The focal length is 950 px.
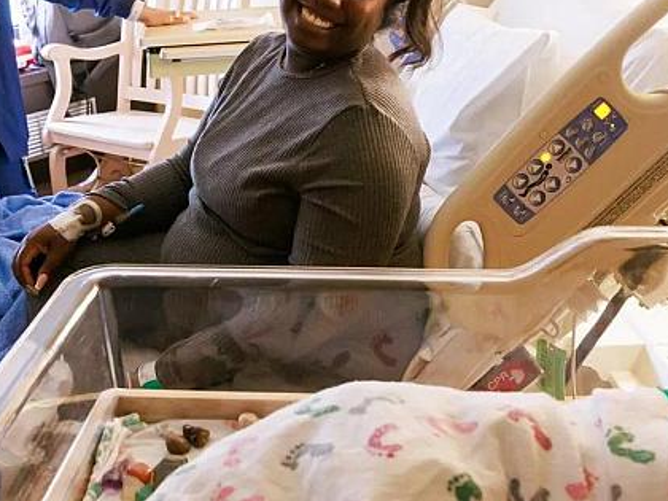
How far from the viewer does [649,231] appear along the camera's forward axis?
3.81 feet

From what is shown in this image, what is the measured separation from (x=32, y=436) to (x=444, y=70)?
4.17ft

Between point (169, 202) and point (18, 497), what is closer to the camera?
point (18, 497)

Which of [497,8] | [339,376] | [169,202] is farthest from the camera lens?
[497,8]

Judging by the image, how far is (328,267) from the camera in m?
1.20

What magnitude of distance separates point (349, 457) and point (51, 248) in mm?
911

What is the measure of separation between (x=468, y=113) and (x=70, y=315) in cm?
100

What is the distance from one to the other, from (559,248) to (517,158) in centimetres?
15

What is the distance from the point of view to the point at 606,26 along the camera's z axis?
1764 mm

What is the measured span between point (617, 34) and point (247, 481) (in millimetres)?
748

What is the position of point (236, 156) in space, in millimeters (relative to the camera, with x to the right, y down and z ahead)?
(-146, -140, 1402)

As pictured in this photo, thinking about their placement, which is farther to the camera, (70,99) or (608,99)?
(70,99)

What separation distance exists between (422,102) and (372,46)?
0.64 m

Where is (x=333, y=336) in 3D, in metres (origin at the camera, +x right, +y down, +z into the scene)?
(0.00, 0.10, 1.18)

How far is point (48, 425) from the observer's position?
38.4 inches

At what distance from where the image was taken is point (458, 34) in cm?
201

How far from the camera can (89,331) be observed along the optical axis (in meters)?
1.10

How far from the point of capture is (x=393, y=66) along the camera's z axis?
1.43 metres

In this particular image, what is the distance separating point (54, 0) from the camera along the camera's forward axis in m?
2.28

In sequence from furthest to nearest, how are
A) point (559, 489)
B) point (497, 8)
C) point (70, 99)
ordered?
point (70, 99) → point (497, 8) → point (559, 489)

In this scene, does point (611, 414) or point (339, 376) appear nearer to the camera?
point (611, 414)

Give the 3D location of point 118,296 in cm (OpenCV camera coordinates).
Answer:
(-26, 6, 116)

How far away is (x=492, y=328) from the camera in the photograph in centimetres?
120
